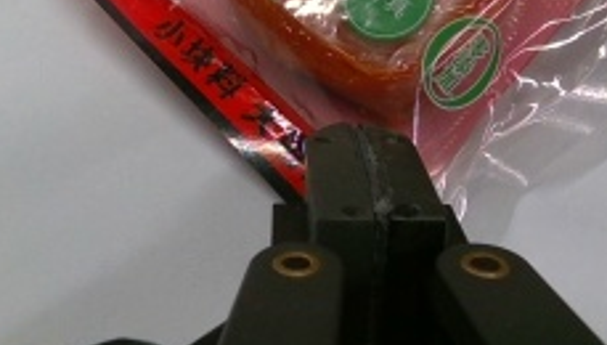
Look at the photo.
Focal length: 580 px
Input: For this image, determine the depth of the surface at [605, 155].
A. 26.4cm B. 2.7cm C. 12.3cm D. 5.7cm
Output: C. 12.3cm
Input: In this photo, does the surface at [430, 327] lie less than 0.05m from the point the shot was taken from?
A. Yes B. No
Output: B. No
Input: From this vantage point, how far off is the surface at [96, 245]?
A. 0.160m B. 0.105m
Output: B. 0.105m
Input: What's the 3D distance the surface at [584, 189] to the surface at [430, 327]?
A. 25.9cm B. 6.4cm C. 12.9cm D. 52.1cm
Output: B. 6.4cm
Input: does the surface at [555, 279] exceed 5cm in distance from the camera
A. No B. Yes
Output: B. Yes
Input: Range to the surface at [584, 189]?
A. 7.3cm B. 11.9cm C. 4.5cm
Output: B. 11.9cm
